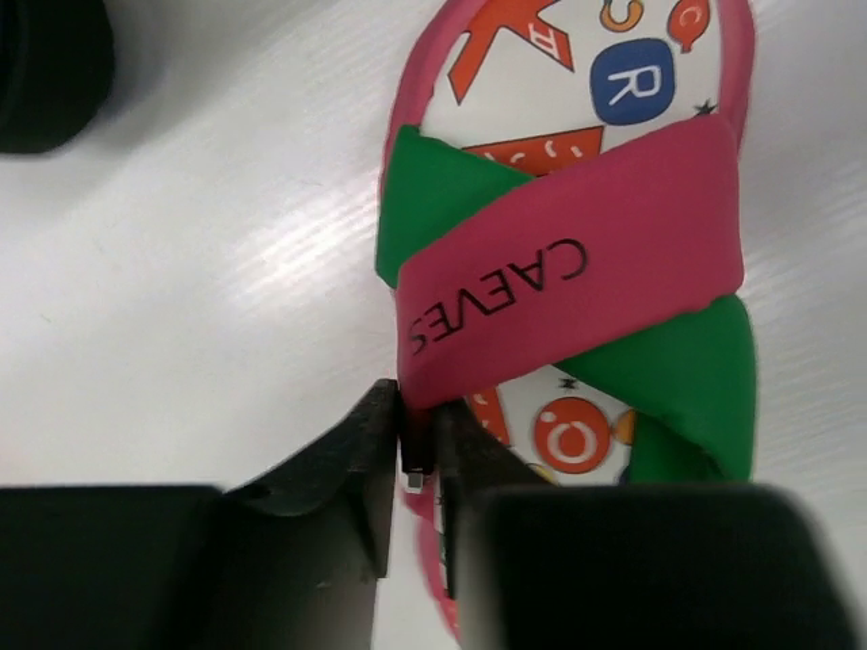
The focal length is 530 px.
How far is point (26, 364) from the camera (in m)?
0.241
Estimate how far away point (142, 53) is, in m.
0.194
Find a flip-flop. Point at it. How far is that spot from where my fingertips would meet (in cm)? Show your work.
Where the fingertips would meet: at (416, 390), depth ≈ 14.9 cm
Flip-flop: at (561, 257), depth ≈ 11.7 cm
Forward = object depth − fingertip depth = 11.7 − 14.9 = -3.2 cm
Right of the fingertips ≈ 3.3 cm
Down from the fingertips ≈ -3.3 cm
Straight-line distance = √(forward² + right² + down²) = √((-3.2)² + 3.3² + (-3.3)²) = 5.7 cm
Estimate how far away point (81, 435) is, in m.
0.247
